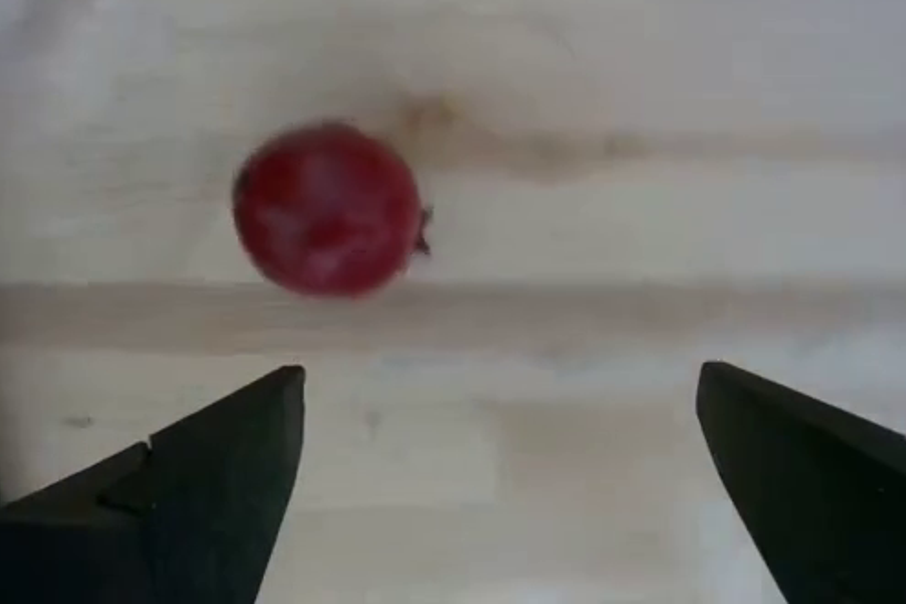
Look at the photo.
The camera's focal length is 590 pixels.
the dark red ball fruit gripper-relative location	40 millimeters left, 23 millimeters up and 49 millimeters forward
